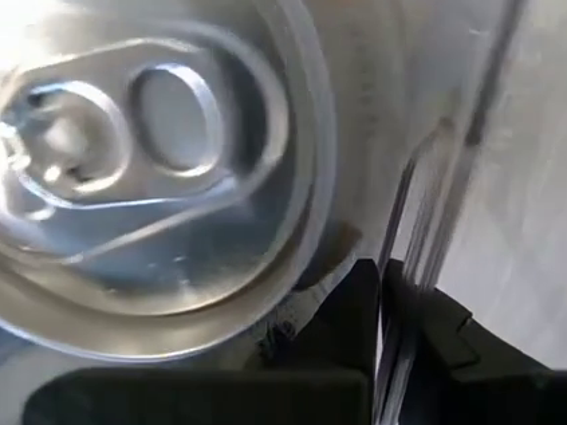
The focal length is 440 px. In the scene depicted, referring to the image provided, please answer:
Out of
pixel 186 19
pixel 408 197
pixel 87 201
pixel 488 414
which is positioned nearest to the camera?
pixel 488 414

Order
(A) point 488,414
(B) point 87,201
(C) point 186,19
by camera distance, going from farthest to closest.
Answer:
1. (B) point 87,201
2. (C) point 186,19
3. (A) point 488,414

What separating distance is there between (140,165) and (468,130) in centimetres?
11.1

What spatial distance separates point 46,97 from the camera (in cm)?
13.5

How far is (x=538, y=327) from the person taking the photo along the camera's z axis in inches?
7.07

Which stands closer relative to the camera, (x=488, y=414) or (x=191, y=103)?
(x=488, y=414)

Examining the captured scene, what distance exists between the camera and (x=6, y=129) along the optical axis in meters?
0.140

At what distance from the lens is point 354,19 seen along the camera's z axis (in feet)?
0.450

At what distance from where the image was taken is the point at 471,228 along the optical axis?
0.165 metres

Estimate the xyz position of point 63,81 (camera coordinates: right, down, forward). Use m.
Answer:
(-0.062, -0.037, 0.132)

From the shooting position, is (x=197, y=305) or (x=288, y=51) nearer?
(x=288, y=51)

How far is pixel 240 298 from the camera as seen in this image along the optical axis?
0.485 ft

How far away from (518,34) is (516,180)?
52 mm

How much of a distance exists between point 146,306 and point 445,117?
12.2 cm

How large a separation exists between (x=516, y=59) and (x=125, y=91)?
12.4 centimetres

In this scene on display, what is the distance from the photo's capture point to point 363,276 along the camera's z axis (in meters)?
0.093

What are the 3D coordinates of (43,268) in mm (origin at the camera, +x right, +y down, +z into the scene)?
(-75, 18, 149)

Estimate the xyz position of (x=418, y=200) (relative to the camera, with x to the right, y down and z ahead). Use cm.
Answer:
(5.3, -0.5, 16.4)

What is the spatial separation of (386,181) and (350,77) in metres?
0.042

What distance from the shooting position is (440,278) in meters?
0.176

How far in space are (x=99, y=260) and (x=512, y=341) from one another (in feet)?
0.560

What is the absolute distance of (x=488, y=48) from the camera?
0.137m

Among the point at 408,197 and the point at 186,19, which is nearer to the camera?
the point at 186,19
